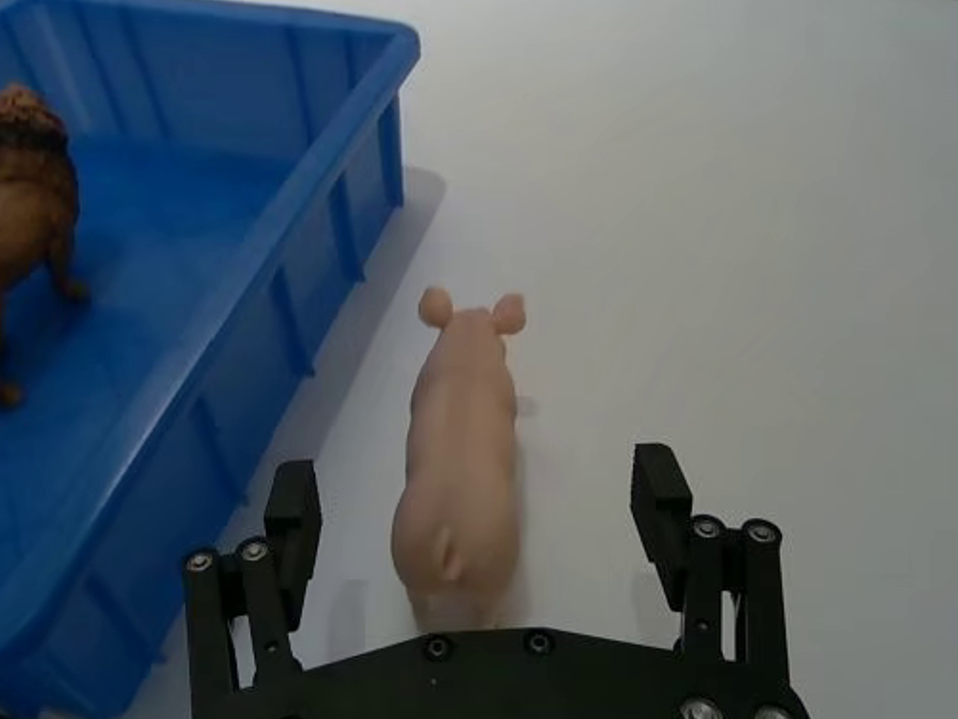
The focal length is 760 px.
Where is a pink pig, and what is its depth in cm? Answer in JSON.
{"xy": [454, 547], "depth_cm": 16.3}
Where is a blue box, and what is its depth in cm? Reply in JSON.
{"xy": [18, 576], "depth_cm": 13.4}
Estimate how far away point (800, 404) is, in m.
0.24
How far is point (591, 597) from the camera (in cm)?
20.2
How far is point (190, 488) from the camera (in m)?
0.19
